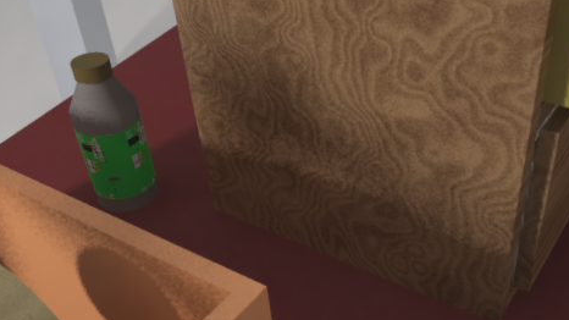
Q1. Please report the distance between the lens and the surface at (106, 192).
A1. 59.1 cm

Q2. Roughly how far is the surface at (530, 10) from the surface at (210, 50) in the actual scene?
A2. 24.0 cm

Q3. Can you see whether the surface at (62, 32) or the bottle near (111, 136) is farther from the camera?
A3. the surface at (62, 32)

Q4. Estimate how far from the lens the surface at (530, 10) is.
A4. 32.8 cm

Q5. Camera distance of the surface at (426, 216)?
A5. 44.3 cm

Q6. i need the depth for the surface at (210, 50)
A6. 49.1 cm

